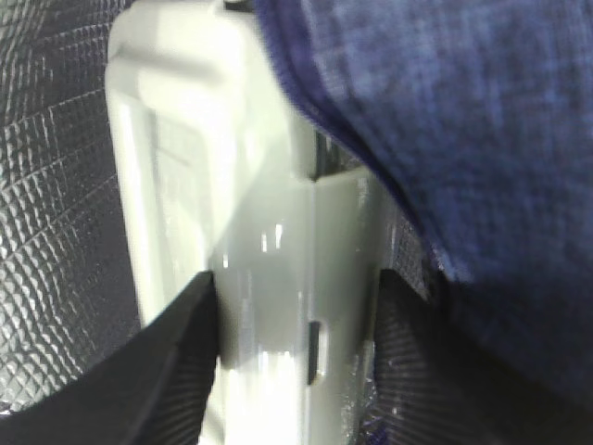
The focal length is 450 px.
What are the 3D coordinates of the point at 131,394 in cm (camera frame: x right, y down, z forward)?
(-2.4, 2.8, 6.7)

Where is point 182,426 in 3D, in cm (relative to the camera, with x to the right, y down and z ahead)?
(-2.0, 3.9, 8.0)

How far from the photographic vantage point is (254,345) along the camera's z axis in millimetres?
106

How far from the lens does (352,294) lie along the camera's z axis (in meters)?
0.103

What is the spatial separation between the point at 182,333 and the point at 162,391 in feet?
0.055

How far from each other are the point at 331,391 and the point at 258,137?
63 millimetres

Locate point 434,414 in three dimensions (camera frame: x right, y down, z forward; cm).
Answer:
(2.1, 3.2, 7.1)

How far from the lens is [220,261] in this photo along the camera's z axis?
104 millimetres

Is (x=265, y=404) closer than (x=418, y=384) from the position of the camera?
No

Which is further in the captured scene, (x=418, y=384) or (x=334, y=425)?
(x=334, y=425)

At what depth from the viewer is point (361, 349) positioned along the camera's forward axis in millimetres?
113

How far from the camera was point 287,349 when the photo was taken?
0.103m

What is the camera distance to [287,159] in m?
0.090

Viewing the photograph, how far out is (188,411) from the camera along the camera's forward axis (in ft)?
0.276

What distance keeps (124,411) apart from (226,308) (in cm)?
4.5

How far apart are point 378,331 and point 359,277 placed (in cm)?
1.4

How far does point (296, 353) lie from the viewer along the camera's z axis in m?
0.103

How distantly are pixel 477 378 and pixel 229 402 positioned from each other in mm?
67

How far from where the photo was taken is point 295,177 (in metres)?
0.091

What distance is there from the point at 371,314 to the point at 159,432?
5.9cm
